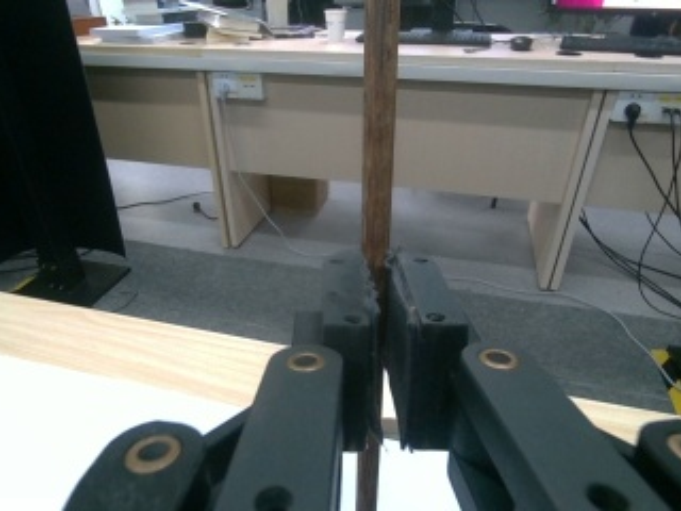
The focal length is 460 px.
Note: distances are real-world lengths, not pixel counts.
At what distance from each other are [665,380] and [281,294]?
1.149m

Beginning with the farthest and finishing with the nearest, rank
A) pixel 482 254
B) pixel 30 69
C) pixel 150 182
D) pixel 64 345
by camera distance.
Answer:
pixel 150 182 → pixel 482 254 → pixel 30 69 → pixel 64 345

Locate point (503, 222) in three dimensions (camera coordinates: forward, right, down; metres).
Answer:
(2.054, 0.718, -0.145)

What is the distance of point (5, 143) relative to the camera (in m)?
1.277

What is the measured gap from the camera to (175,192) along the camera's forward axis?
2328 millimetres

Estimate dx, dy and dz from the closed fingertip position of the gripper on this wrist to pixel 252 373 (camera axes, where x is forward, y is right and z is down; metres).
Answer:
(0.305, -0.087, 0.100)

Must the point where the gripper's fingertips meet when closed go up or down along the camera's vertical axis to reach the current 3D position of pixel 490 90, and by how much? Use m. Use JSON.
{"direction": "up", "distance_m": 0.477}

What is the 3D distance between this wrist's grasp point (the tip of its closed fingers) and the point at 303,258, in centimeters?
168.5

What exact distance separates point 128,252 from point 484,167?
137.1cm

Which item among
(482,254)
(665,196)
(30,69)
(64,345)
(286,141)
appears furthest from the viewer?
(482,254)

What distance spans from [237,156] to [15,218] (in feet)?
2.432

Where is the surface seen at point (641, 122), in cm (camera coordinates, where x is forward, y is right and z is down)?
(125.7, 81.3, -36.0)

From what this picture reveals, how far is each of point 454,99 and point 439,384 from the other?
140.5cm

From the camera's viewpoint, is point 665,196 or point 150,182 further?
point 150,182

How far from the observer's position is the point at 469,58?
129.4cm

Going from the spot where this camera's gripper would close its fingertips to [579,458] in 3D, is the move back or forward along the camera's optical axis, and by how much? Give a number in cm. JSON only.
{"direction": "back", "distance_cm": 6.2}

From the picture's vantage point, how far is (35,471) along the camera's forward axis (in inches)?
12.31

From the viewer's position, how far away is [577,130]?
1333 mm

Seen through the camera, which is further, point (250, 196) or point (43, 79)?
point (250, 196)

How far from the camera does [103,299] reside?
5.115 ft

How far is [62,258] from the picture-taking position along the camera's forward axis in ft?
4.950

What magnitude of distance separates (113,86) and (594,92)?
5.075 feet

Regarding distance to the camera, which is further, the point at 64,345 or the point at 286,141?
the point at 286,141

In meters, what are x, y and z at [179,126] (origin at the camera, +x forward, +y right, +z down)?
(1.649, -0.578, -0.463)

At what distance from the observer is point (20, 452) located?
0.325 m

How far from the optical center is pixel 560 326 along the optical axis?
1451 millimetres

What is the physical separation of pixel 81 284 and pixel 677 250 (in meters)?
2.241
